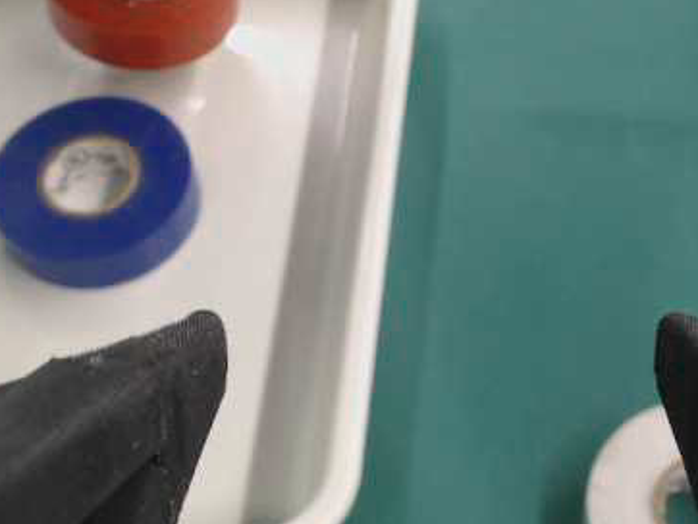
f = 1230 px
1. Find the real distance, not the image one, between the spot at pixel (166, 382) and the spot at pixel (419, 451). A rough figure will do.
Approx. 28 centimeters.
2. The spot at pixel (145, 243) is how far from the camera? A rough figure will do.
Approx. 45 centimeters.
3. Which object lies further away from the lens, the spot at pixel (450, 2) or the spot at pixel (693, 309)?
The spot at pixel (450, 2).
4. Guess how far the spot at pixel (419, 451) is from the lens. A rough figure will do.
Approx. 42 centimeters.
